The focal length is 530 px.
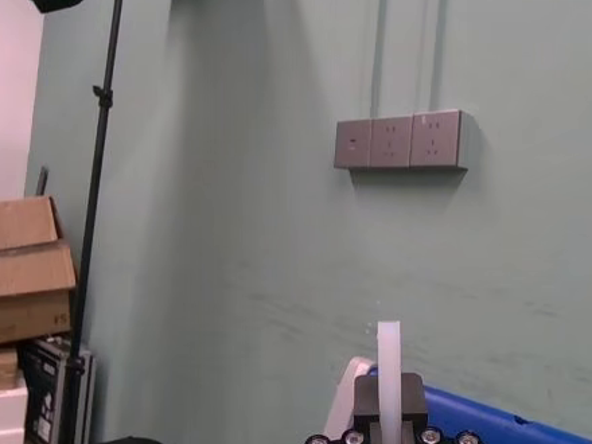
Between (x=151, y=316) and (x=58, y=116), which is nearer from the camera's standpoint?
(x=151, y=316)

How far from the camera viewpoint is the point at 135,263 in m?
1.616

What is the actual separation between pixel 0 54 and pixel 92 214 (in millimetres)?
1635

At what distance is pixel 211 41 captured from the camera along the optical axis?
4.512 feet

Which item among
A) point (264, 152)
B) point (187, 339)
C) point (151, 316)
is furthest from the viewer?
point (151, 316)

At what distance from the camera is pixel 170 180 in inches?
58.79

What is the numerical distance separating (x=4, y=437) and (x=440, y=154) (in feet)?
4.908

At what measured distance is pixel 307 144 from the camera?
107.6 centimetres

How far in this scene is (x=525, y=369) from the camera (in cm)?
71.1

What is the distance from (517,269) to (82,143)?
175.6 cm

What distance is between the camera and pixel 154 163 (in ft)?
5.144

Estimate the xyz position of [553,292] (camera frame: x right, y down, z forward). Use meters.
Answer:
(0.348, 0.096, 0.686)

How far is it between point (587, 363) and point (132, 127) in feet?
4.733

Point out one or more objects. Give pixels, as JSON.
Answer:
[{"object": "rod", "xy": [389, 402]}]

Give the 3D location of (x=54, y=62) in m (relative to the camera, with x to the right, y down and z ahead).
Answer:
(-1.018, -0.680, 2.338)

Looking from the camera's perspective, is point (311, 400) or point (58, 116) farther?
point (58, 116)

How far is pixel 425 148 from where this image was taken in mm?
807

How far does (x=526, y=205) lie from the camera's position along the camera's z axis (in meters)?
0.719
